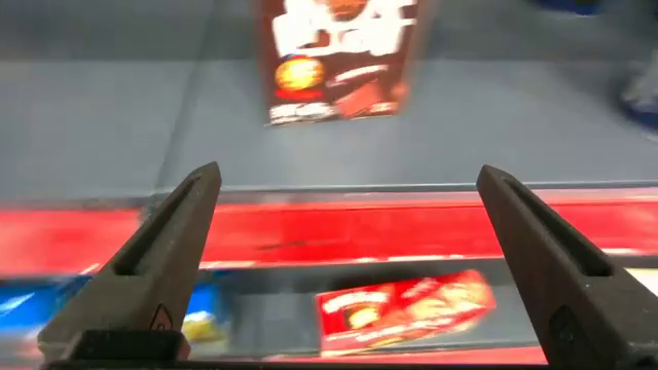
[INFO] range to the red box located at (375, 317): 45.9 cm
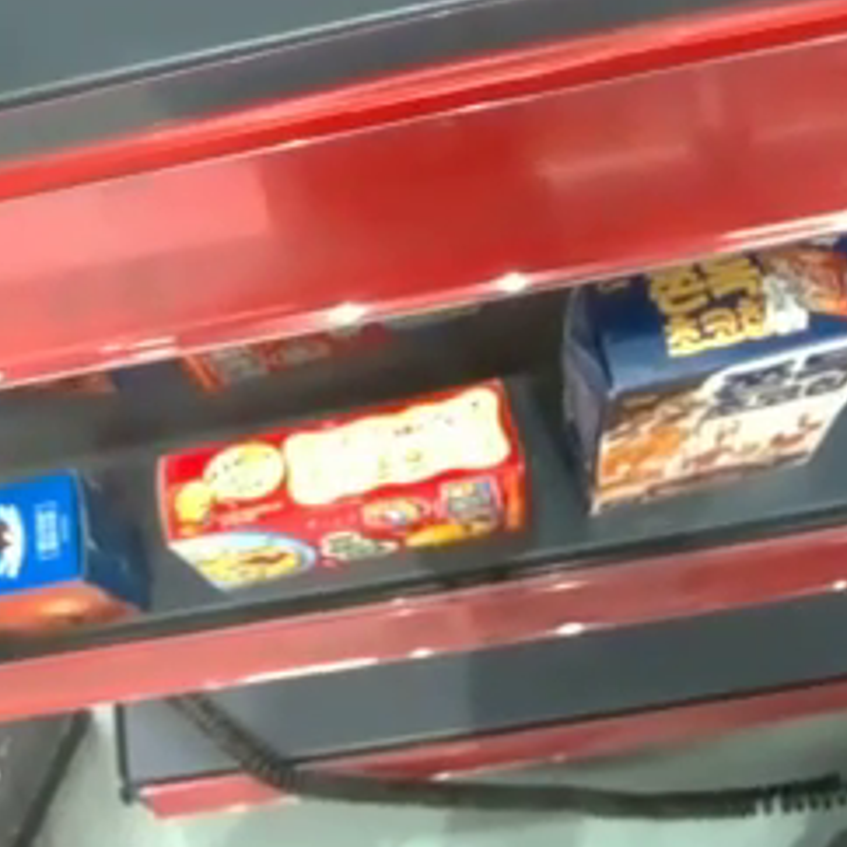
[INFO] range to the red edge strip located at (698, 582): 51.6 cm
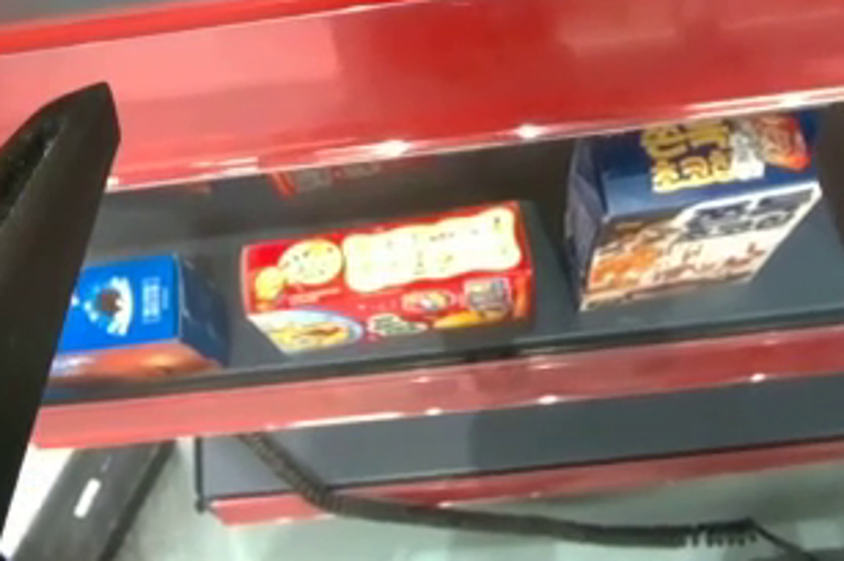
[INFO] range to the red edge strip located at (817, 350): 51.4 cm
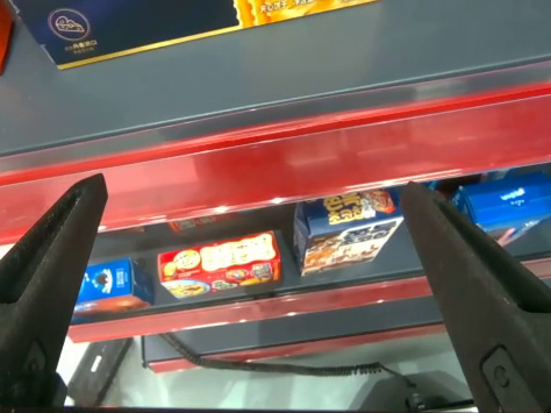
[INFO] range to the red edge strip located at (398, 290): 51.7 cm
